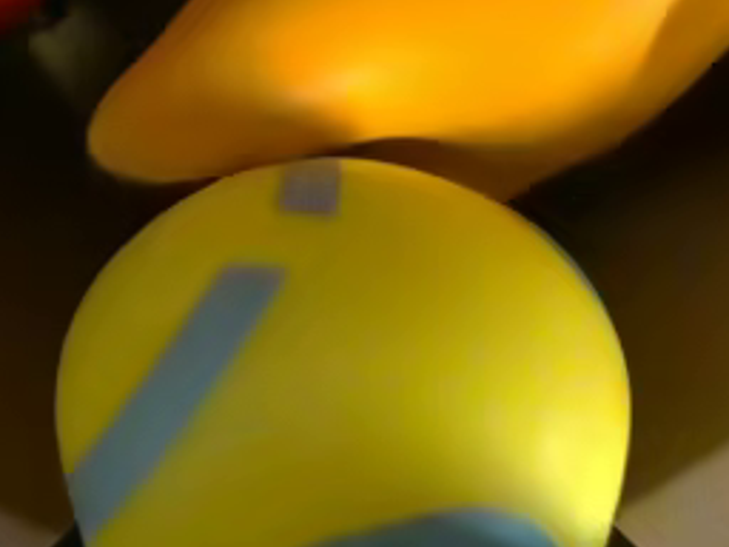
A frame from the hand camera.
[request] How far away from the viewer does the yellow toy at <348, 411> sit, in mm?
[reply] ~68 millimeters
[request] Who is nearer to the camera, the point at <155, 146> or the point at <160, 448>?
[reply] the point at <160, 448>
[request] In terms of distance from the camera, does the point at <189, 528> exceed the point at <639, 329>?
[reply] no
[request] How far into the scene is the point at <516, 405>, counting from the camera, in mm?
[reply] ~71 millimeters
